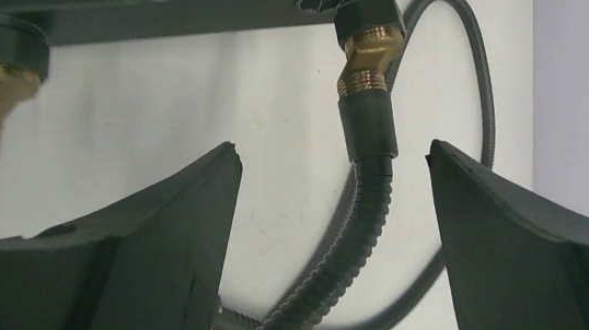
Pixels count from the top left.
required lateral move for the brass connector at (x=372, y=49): right
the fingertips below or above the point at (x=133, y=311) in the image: above
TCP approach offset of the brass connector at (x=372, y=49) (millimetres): 40
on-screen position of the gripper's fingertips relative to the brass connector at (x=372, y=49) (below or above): below
